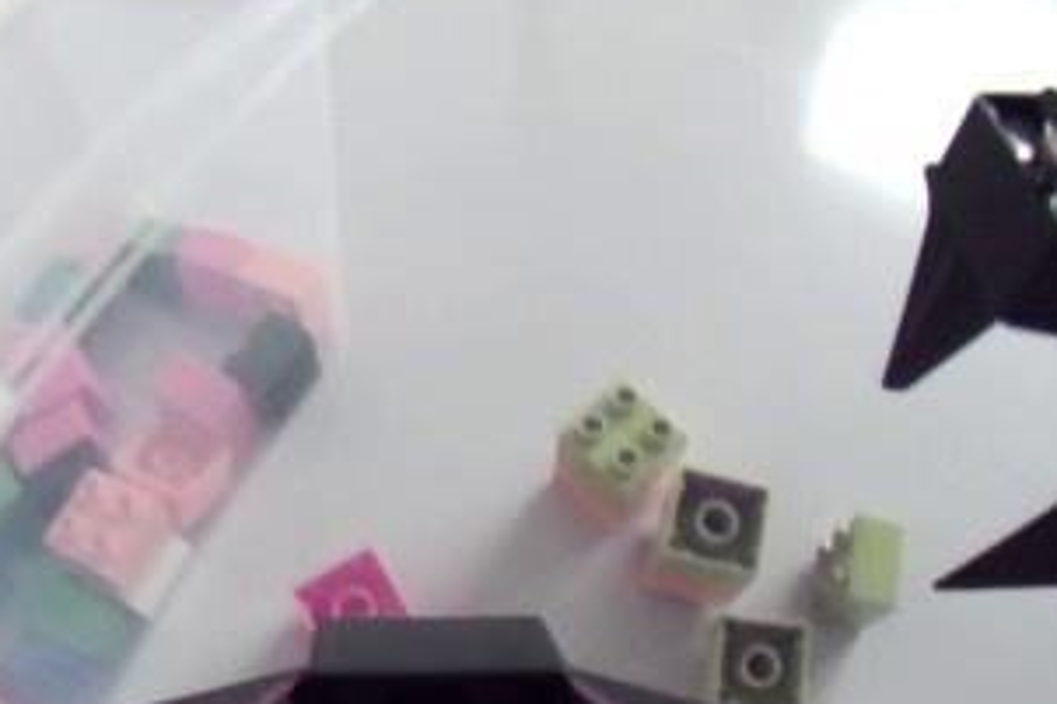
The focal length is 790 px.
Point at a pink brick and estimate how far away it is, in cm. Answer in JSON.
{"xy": [348, 590], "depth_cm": 25.6}
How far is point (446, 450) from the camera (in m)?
0.299
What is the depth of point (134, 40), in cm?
24.5
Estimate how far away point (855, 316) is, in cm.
31.2
